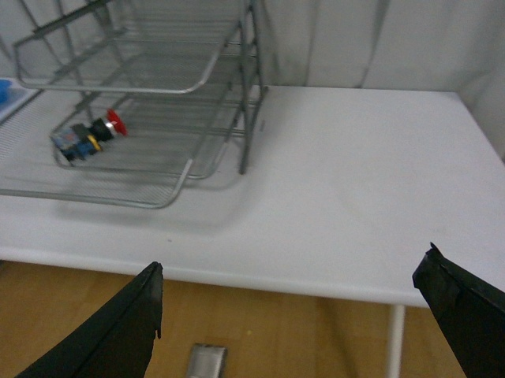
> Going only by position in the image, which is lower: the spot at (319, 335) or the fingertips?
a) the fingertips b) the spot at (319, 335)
b
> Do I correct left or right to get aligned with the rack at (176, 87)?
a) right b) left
b
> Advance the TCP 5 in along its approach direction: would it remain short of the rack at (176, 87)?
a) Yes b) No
a
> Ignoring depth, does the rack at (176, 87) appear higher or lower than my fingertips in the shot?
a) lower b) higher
b
